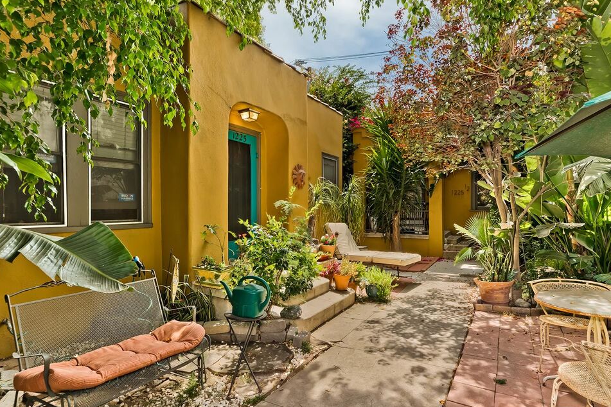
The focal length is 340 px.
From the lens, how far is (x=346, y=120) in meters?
13.1

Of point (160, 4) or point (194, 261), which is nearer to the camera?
point (160, 4)

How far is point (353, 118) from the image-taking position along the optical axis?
43.4 feet

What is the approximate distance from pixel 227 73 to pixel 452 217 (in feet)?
29.6

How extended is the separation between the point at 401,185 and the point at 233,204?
5.32 meters

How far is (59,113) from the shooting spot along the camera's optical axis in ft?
9.03

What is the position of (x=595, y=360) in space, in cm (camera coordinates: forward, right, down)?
(216, 196, 106)

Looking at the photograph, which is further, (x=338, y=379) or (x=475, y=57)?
(x=475, y=57)

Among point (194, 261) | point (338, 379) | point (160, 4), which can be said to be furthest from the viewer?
point (194, 261)

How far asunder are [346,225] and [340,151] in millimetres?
2718

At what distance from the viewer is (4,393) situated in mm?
3255

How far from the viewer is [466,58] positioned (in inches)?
210

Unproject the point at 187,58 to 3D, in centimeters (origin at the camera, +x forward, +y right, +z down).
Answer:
(511, -174, -215)

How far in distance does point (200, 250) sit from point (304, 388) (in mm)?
2700

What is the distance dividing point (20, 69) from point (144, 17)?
2.82ft

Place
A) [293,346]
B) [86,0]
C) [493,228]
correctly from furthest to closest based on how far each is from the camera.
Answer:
[493,228]
[293,346]
[86,0]

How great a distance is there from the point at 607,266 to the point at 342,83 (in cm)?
1232

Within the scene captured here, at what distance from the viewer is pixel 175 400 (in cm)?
318

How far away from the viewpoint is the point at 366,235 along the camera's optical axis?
11.3 meters

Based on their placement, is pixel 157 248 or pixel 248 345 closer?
pixel 248 345

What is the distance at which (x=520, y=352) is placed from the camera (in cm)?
397

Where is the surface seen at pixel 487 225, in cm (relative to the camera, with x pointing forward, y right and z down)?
(711, 396, 47)

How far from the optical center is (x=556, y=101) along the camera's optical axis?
16.2ft
